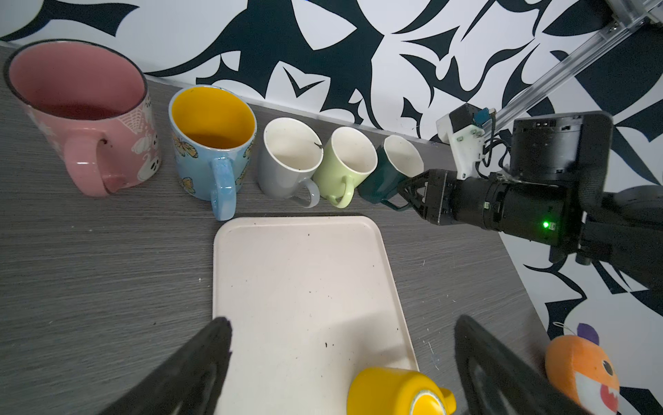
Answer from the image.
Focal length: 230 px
Estimate the left/right move needed to align the gripper with the dark teal mug. (Unit: centimeters) A rough figure will do.
8 centimeters to the right to line up with the dark teal mug.
how far in front of the tool tip is the dark teal mug, along the approach
(Unit: centimeters) A rough figure will do.
29 centimeters from the fingertips.
